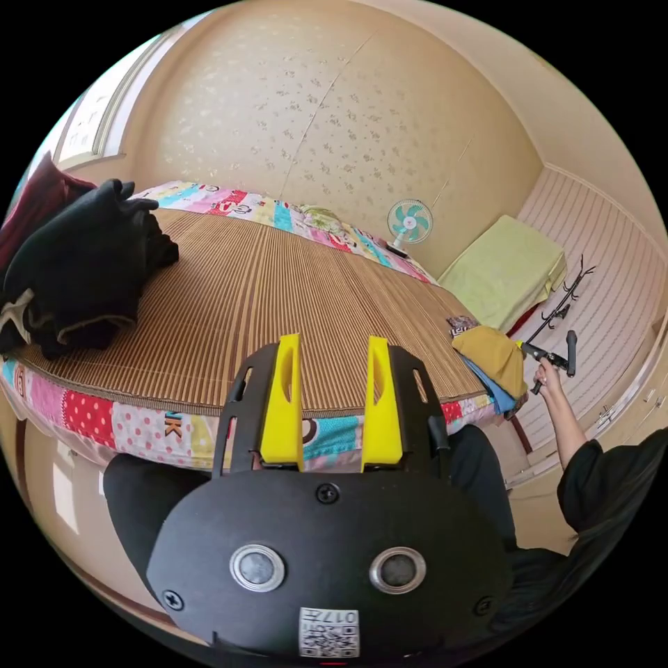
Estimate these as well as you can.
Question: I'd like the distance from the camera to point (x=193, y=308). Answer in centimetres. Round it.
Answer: Approx. 31 centimetres.

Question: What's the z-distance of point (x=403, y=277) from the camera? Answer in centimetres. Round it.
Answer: Approx. 106 centimetres.

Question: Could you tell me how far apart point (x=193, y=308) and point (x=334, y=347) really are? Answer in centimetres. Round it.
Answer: Approx. 29 centimetres.

